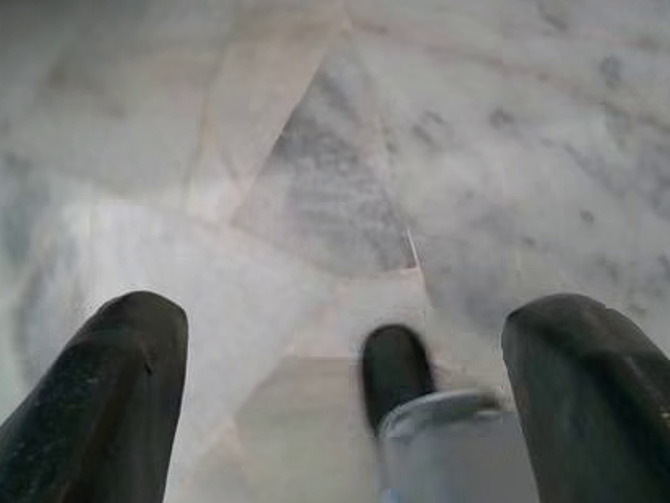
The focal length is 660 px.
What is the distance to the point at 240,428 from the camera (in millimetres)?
634

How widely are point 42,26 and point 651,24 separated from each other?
63.2cm

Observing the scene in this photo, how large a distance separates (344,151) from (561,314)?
57.8cm

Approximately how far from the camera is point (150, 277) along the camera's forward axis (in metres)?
0.651

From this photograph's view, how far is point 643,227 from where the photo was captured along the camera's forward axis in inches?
25.35

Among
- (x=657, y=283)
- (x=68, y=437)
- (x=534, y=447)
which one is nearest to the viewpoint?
(x=68, y=437)

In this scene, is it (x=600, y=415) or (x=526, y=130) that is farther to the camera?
(x=526, y=130)

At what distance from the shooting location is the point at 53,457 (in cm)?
5.8

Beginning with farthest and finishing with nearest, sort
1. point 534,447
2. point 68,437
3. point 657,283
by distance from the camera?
point 657,283 → point 534,447 → point 68,437

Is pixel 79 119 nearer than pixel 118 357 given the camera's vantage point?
No

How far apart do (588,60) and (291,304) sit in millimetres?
379

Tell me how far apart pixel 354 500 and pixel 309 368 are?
13.5 cm

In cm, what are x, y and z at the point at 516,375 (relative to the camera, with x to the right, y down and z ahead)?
(2.8, 1.9, 10.0)

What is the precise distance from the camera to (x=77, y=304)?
65.0cm

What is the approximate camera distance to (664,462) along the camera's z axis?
0.063 m

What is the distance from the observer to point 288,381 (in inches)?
25.08

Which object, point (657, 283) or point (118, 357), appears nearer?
point (118, 357)

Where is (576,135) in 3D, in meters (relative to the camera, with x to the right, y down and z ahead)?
(0.235, -0.112, 0.654)

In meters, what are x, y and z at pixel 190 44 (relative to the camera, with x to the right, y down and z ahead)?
(-0.150, -0.213, 0.676)

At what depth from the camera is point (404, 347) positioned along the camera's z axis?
622mm

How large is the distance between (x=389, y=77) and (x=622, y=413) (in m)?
0.626

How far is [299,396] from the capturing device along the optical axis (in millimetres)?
635

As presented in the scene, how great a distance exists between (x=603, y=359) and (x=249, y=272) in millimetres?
585
